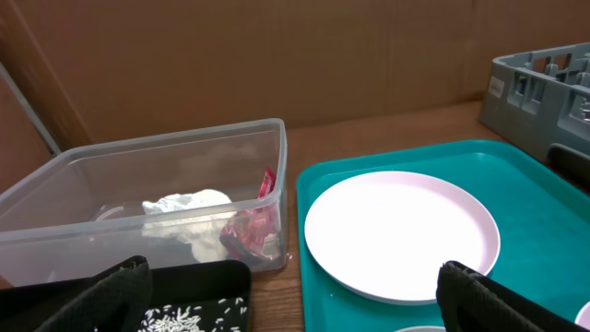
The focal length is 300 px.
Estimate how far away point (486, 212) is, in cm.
29.4
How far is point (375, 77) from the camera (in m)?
0.567
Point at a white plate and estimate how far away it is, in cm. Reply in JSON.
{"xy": [396, 221], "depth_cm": 33.1}
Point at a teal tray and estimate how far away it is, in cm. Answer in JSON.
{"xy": [537, 207], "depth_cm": 32.3}
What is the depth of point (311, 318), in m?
0.245
